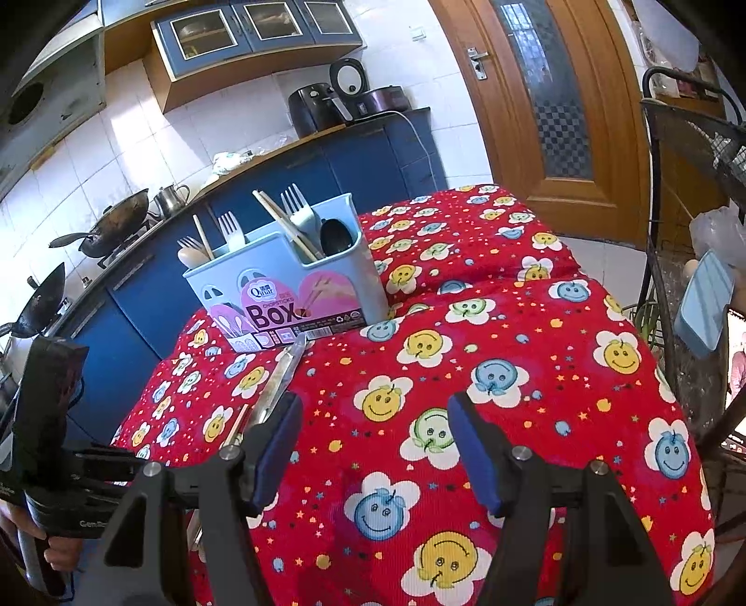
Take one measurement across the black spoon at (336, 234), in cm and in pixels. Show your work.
Physical size ≈ 2.8 cm
Edges: (320, 240), (348, 230)
Apparent size = √((348 − 320)² + (240 − 230)²) = 30 px
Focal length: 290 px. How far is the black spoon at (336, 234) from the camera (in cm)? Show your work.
Distance = focal length × physical size / apparent size = 290 × 2.8 / 30 = 27.1 cm
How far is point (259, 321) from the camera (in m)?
0.264
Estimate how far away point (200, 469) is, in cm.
6.4
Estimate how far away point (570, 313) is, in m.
0.173
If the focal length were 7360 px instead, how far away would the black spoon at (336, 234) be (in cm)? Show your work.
Distance = focal length × physical size / apparent size = 7360 × 2.8 / 30 = 686.9 cm
